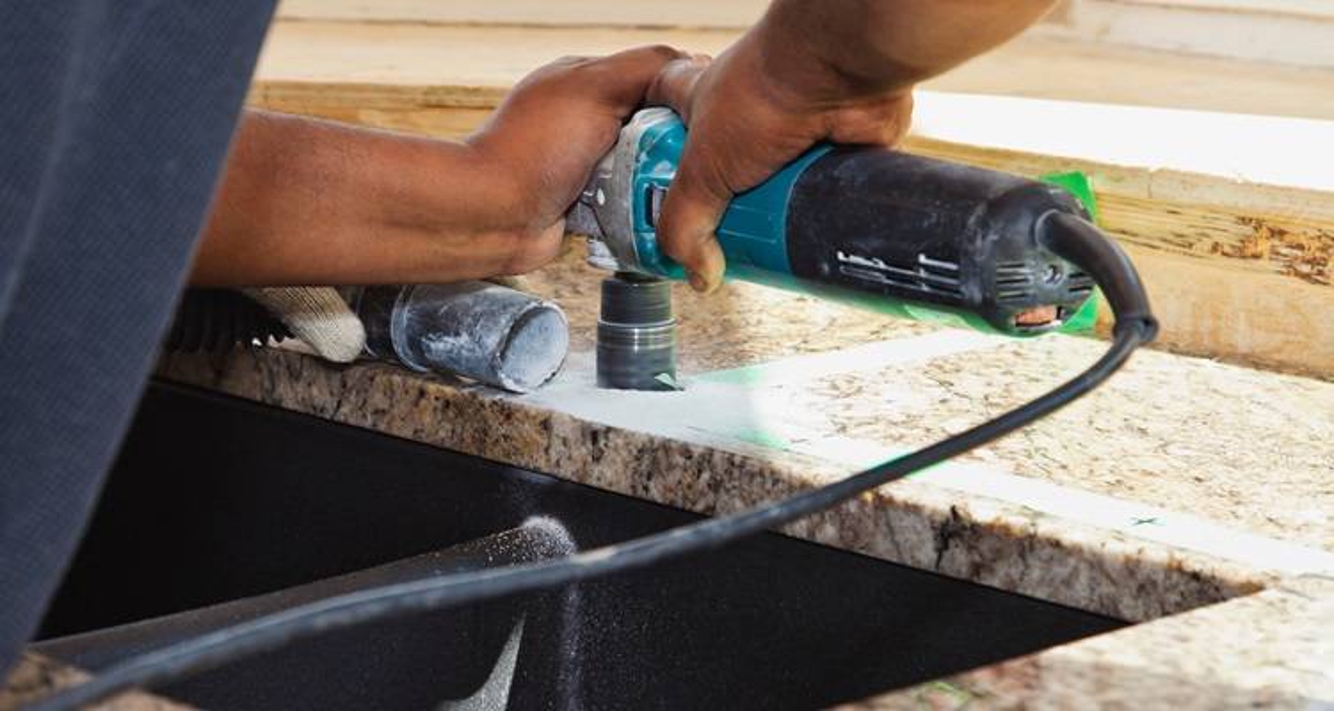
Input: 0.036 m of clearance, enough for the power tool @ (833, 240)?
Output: no
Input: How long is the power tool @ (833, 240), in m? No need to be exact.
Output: 0.3
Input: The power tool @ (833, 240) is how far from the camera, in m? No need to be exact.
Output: 1.5
